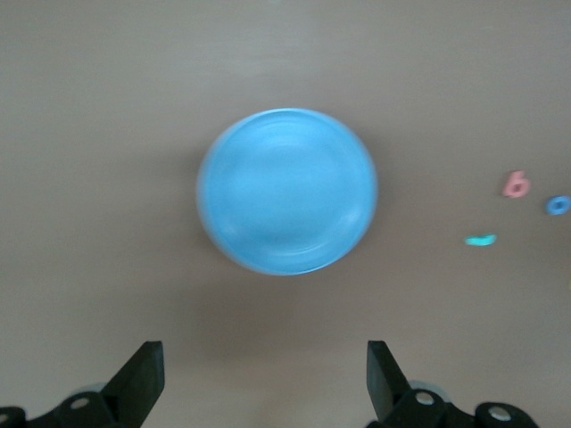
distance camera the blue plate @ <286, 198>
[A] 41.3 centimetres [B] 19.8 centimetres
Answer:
A
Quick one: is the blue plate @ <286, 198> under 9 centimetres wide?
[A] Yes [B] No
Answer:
B
